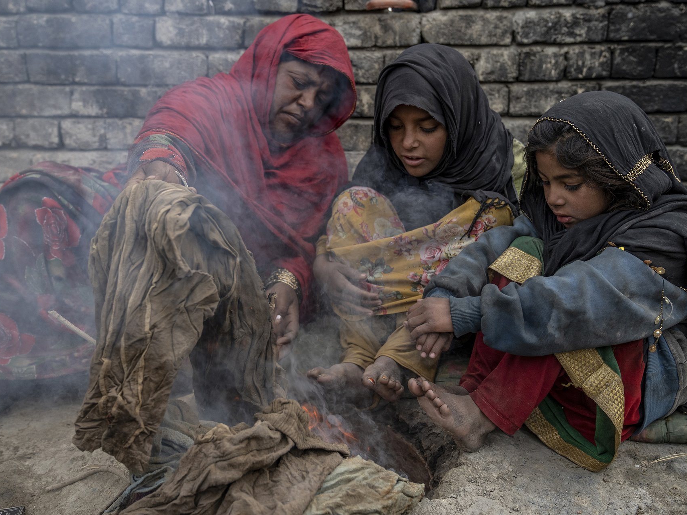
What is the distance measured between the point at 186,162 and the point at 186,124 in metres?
0.30

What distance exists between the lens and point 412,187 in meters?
3.07

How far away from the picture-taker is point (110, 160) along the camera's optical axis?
4504 millimetres

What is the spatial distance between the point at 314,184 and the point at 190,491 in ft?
7.36

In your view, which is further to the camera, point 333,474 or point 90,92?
point 90,92

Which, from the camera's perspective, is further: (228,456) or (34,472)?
(34,472)

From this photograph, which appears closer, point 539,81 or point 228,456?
point 228,456

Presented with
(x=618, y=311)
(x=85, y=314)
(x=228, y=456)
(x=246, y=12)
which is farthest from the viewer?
(x=246, y=12)

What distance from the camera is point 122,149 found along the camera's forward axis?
14.7ft

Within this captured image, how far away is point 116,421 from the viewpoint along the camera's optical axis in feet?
5.12

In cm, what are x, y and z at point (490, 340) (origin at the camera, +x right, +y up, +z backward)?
(59, -33, -215)

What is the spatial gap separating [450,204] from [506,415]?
1.20 metres

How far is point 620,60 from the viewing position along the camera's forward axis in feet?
13.4

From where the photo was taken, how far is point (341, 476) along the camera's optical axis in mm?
1737

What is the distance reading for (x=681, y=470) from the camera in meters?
2.17

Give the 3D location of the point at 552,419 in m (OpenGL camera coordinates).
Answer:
(0.89, -0.69, -2.28)

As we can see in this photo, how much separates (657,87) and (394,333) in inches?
121

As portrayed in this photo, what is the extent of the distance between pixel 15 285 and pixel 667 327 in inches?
122

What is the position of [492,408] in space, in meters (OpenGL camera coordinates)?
(0.62, -0.62, -2.22)

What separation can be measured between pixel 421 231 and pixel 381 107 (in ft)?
2.46

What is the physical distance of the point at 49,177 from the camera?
2786mm

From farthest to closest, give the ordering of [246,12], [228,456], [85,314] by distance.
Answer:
[246,12], [85,314], [228,456]

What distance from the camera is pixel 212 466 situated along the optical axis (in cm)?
159
